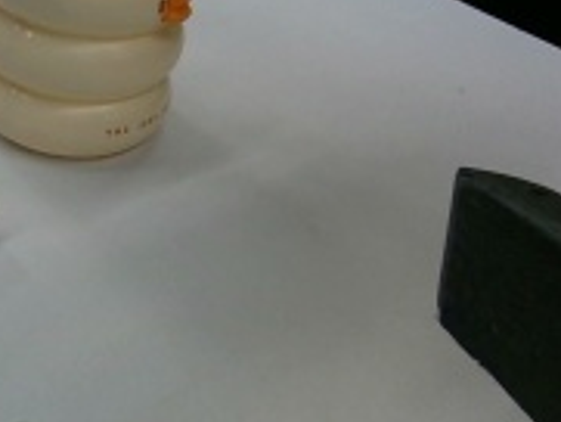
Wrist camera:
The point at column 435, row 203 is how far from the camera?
approximately 37.2 cm
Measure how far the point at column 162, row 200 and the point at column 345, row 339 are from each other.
approximately 10.0 cm
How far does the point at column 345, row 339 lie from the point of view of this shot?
approximately 27.9 cm
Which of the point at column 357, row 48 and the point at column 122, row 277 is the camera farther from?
the point at column 357, row 48
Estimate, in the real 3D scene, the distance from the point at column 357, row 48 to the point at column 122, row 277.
approximately 29.7 cm
